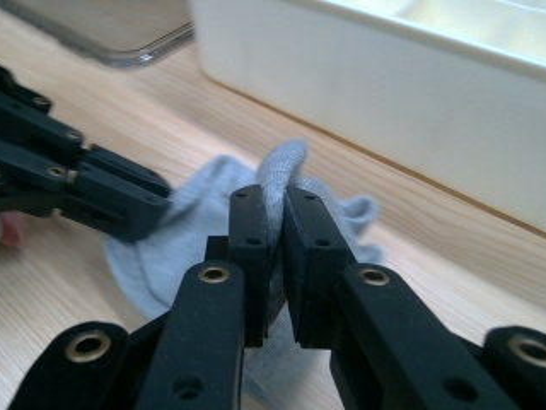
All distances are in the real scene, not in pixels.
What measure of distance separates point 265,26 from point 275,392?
17.3cm

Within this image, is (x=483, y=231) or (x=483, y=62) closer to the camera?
(x=483, y=62)

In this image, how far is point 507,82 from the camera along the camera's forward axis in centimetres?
14.9

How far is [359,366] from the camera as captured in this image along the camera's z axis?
0.067 m

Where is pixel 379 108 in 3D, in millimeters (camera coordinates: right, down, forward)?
(53, -48, 190)

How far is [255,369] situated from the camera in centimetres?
12.1

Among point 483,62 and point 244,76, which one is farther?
point 244,76

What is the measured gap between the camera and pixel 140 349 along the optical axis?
2.33 inches

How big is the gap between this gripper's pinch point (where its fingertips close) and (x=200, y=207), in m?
0.063

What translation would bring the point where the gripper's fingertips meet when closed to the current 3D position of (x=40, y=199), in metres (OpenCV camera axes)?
(-0.082, -0.009, 0.013)

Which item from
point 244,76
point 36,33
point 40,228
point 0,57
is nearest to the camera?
point 40,228

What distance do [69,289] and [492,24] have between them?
0.320 meters

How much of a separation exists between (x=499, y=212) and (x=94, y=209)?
0.631ft

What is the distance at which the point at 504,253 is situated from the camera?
0.182 metres

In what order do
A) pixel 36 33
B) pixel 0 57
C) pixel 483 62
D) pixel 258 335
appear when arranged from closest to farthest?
pixel 258 335 < pixel 483 62 < pixel 0 57 < pixel 36 33

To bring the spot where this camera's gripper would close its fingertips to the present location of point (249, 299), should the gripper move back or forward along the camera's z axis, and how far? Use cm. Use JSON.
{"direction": "back", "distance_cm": 3.7}

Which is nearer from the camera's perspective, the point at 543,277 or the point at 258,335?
the point at 258,335

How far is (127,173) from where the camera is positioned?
152 millimetres

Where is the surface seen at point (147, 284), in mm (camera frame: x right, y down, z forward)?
(-52, 33, 149)

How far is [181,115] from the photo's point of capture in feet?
0.759

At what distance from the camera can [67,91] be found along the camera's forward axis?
240 mm

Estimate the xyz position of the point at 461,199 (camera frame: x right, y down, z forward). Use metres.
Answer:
(0.097, -0.003, 0.201)

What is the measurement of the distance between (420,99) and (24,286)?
0.640ft

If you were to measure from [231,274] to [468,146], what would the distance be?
151 mm

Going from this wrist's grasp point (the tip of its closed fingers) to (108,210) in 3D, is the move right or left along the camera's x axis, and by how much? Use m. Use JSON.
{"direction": "left", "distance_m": 0.065}

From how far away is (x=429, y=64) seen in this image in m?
0.161

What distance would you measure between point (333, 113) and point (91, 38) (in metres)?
0.207
